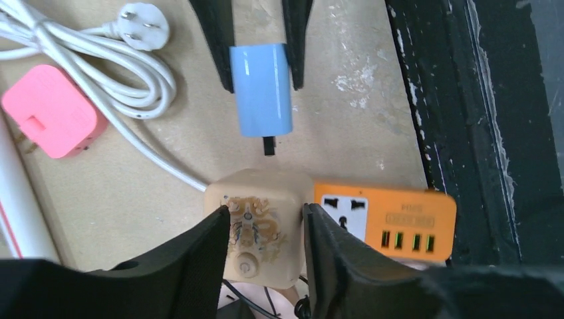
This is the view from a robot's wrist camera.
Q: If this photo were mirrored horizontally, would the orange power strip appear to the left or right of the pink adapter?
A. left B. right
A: A
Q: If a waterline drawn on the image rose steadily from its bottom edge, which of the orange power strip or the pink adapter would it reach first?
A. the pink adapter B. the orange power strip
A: B
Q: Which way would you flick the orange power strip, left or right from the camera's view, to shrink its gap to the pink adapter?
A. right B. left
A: B
